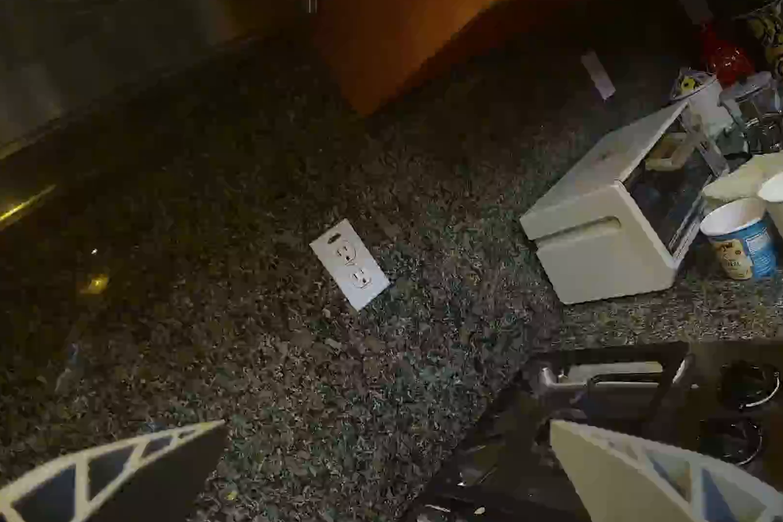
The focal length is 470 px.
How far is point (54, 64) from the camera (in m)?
0.41
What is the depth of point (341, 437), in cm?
61.1
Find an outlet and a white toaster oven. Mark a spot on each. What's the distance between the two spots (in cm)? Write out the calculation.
Outlet: at (345, 256), depth ≈ 64.8 cm
White toaster oven: at (614, 226), depth ≈ 68.5 cm
Difference across the image ≈ 39.6 cm
Depth difference = 68.5 - 64.8 = 3.7 cm
Straight-line distance = sqrt(difference across the image^2 + depth difference^2) = sqrt(39.6^2 + 3.7^2) = 39.8 cm
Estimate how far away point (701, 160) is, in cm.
75.4
